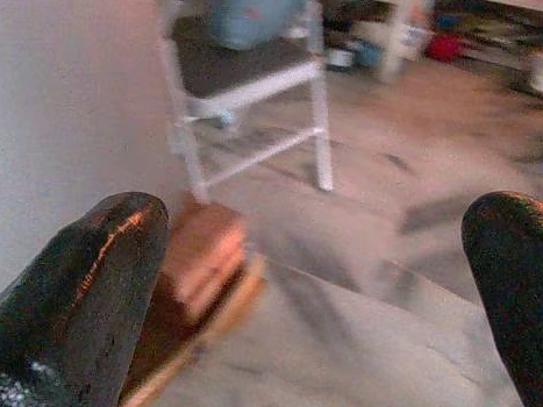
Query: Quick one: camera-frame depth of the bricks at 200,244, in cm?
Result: ~87.3 centimeters
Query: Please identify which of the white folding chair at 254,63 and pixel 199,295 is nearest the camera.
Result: pixel 199,295
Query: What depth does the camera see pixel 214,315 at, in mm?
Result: ~927 millimeters
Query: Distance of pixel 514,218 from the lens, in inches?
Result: ~3.4 inches
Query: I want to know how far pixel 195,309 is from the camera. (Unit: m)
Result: ~0.879 meters
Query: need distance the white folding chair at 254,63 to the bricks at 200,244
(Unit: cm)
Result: ~41.2 centimeters
